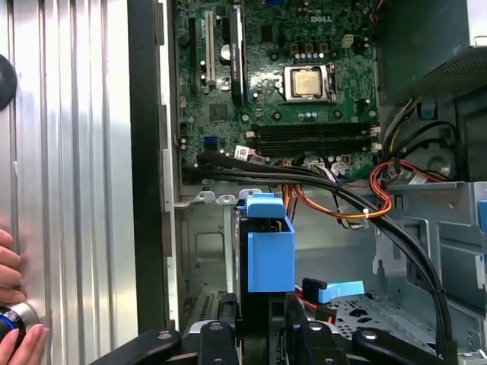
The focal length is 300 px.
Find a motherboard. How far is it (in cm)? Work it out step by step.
Location: (276, 76)
Edge pixels: (179, 89), (375, 89)
Apparent span = 375 − 179 = 196 px
Physical span ≈ 24.2 cm
Distance from the camera = focal length × physical span ÷ apparent span = 300 × 24.2 ÷ 196 = 37.0 cm
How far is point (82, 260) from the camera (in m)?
0.38
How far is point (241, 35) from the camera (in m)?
0.30
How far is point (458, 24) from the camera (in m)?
0.24
